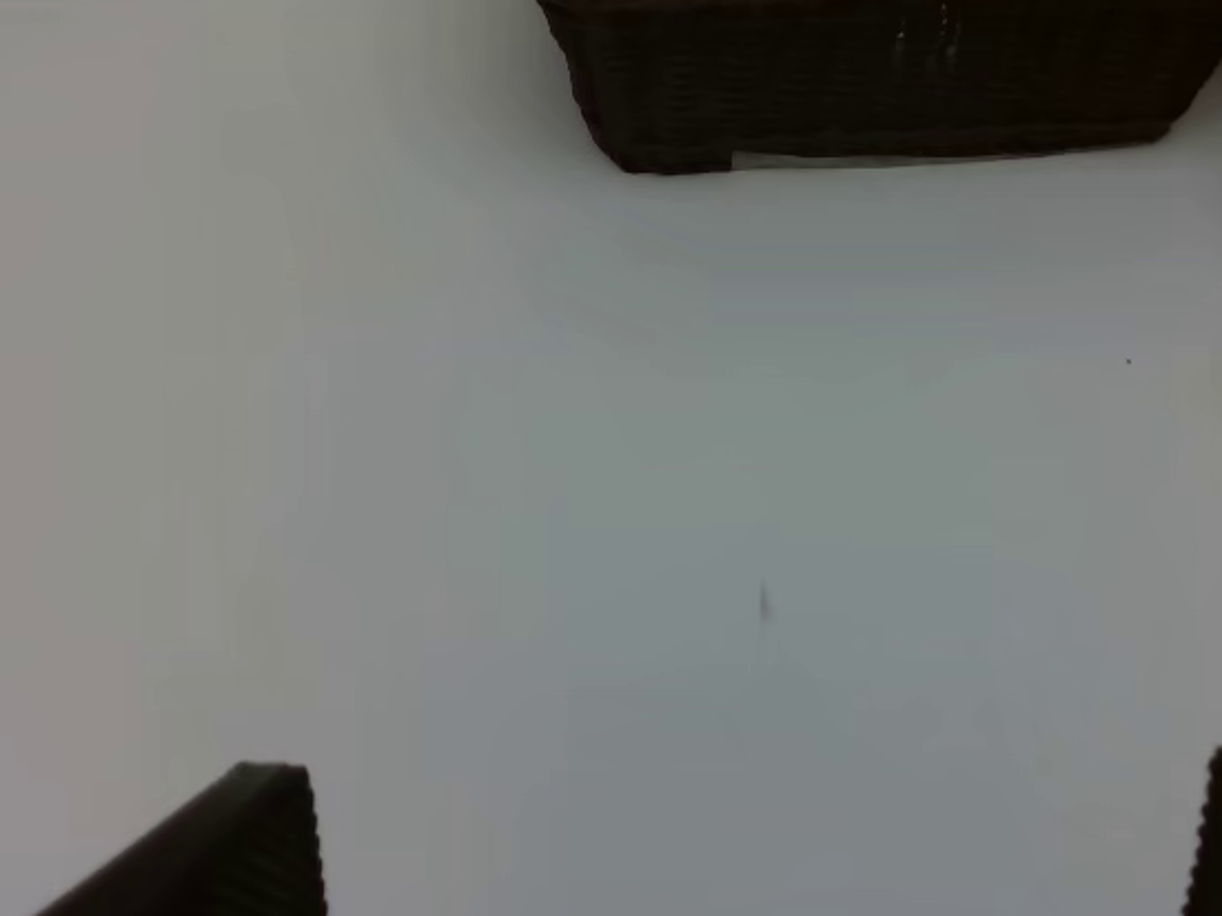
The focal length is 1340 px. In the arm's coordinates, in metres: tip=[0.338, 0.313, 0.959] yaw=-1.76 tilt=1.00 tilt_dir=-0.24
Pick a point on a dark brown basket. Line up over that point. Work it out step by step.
Dark brown basket: pixel (888, 63)
Going straight down, the gripper lands: below the picture
Offset right in the picture ≈ 0.079 m
Offset up in the picture ≈ 0.359 m
Picture right, in the arm's axes = (cos(yaw), sin(yaw)) = (cos(-1.76), sin(-1.76)) = (-0.188, -0.982)
Picture up, in the arm's axes = (-sin(yaw), cos(yaw)) = (0.982, -0.188)
Move = offset right × picture right + offset up × picture up = 0.079 × (-0.188, -0.982) + 0.359 × (0.982, -0.188) = (0.338, -0.145) m
Goal = tip + move = (0.338, 0.313) + (0.338, -0.145) = (0.676, 0.168) m
Length of the move = √(0.338² + (-0.145)²) = 0.368 m
Lined up to begin with (within 0.02 m)? 0.368 ≥ 0.02, so no
